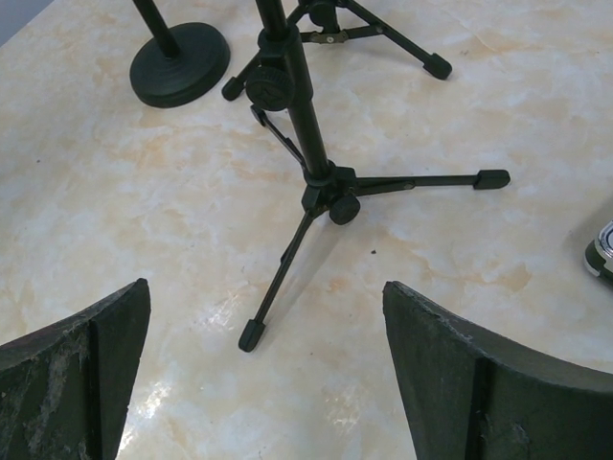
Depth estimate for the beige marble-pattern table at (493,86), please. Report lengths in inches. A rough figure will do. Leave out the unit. 13
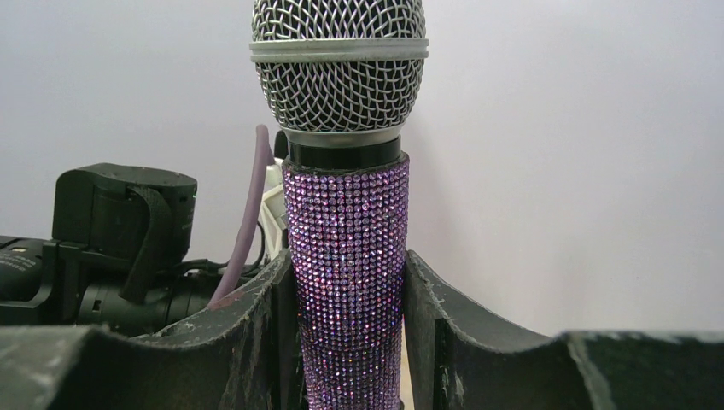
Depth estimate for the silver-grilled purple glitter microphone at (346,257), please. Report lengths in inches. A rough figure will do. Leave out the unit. 4
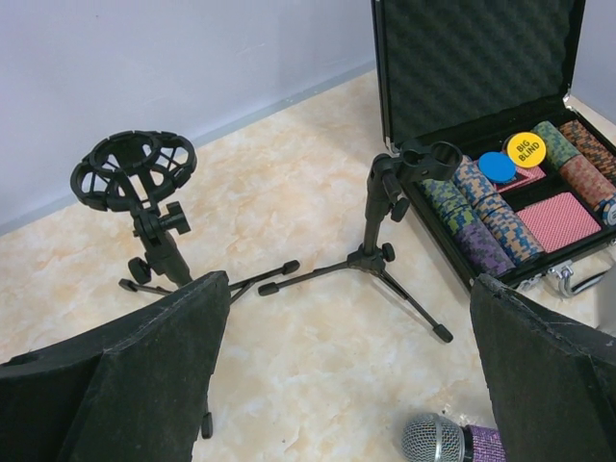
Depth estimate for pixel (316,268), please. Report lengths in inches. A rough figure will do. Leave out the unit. 19
